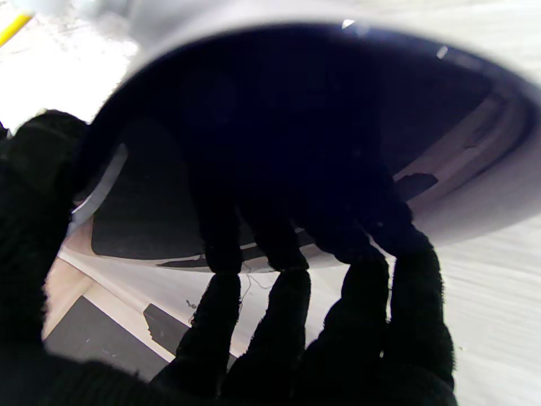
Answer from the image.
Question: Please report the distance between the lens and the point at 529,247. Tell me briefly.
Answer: Roughly 12.5 cm.

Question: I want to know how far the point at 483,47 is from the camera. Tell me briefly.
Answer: 9.1 cm from the camera.

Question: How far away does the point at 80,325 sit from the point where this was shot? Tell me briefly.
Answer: 58.1 cm or so.

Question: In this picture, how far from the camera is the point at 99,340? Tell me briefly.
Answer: Approximately 55.1 cm.

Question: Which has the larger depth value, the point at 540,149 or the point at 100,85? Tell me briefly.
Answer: The point at 100,85, I'd say.

